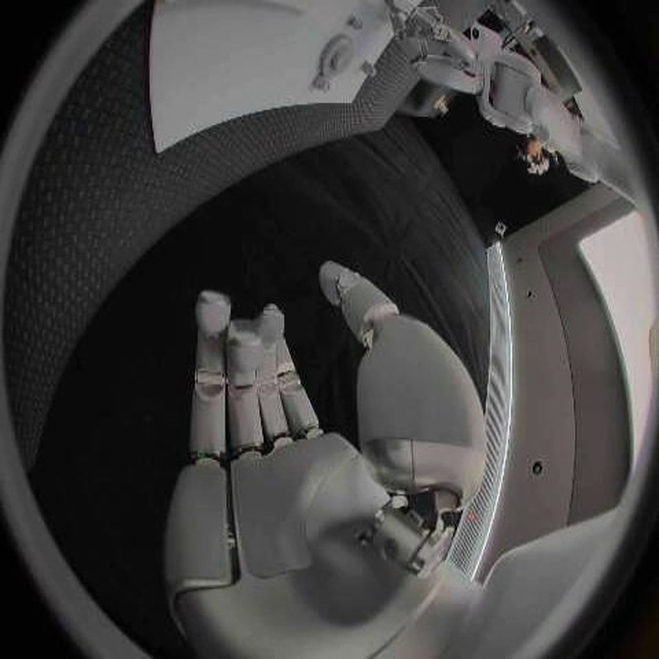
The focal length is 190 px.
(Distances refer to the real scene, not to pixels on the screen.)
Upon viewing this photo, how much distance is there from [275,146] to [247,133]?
0.267 ft

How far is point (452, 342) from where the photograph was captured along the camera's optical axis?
0.963 metres

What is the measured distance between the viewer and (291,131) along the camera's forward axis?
0.823 feet

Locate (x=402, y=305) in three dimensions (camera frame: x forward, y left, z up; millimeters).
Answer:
(814, -371, 88)

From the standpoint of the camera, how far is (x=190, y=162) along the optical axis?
0.144 metres

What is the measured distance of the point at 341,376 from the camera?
60.4 centimetres

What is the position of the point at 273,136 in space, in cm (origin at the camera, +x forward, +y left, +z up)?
(23.0, 8.0, 24.8)

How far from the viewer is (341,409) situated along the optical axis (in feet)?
1.906

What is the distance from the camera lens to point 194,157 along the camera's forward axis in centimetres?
14.4

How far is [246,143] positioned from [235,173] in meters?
0.045

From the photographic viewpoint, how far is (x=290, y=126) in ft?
0.783

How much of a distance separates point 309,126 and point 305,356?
0.475 metres

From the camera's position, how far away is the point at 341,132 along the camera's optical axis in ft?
1.285

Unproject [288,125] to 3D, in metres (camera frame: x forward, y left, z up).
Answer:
(0.233, 0.057, 0.271)

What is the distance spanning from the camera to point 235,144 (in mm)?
183
